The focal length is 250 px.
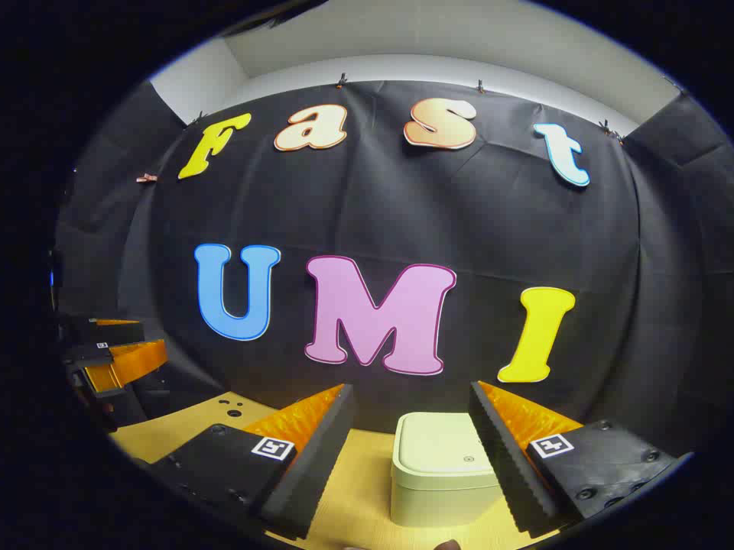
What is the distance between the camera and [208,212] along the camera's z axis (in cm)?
60.4

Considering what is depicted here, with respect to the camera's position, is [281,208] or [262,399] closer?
[281,208]

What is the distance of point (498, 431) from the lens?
7.1cm

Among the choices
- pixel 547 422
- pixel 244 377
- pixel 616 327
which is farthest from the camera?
pixel 244 377

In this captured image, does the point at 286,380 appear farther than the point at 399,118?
Yes

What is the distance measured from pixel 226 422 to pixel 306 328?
1.638 feet

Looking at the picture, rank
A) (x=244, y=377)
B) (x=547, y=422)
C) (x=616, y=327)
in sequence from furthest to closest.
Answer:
1. (x=244, y=377)
2. (x=616, y=327)
3. (x=547, y=422)

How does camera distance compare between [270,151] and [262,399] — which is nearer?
[270,151]

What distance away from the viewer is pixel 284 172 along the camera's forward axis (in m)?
0.585

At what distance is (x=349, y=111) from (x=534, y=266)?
2.292 feet

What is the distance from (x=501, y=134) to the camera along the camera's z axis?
1.608 feet

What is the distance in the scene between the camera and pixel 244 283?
60.4cm

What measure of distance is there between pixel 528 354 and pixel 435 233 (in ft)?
1.313

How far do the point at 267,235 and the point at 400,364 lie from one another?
0.485 metres

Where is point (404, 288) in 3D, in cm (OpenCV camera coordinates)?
(8.0, 3.3, 53.1)

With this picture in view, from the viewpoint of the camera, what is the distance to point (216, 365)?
687 mm

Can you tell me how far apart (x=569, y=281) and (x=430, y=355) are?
0.405m

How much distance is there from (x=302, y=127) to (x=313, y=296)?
552 mm

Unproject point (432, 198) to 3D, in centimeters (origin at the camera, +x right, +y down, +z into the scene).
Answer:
(14.3, -20.0, 52.5)

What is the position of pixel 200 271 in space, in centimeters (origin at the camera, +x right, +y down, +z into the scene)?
(-50.5, -1.7, 61.4)

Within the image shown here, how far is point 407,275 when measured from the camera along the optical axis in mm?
529

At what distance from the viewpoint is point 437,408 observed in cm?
54.3

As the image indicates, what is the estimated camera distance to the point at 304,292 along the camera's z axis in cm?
57.7
